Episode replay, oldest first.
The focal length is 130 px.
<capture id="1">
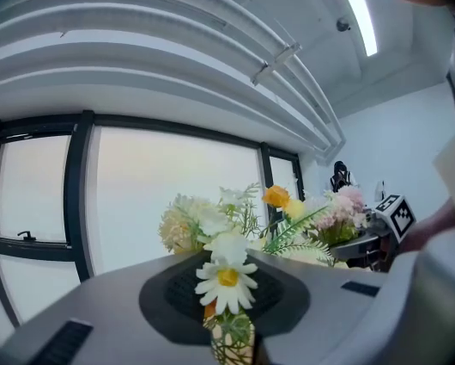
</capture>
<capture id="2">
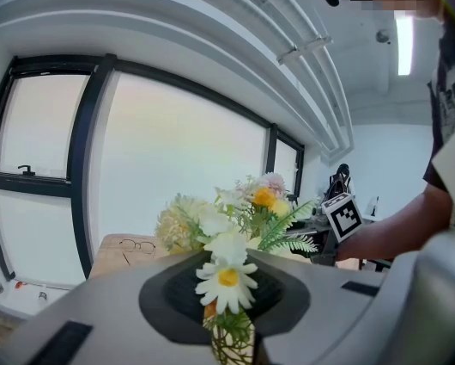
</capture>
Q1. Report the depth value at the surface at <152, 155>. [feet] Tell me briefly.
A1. 2.7 ft.

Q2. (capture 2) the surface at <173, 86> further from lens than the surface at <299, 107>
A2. No.

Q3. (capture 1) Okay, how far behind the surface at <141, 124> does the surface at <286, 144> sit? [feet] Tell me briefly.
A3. 2.6 ft, approximately.

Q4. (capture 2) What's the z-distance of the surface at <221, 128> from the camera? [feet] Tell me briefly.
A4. Somewhere near 3.7 ft.

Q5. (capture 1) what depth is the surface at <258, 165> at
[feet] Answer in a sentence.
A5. That's 4.9 ft.

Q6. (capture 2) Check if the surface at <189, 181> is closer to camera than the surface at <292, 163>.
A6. Yes.

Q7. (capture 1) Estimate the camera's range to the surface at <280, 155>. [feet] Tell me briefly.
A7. About 5.6 ft.

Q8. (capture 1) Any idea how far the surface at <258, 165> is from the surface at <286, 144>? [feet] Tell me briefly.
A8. ~1.7 ft

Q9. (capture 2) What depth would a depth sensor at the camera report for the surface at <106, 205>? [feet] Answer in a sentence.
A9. That's 2.2 ft.

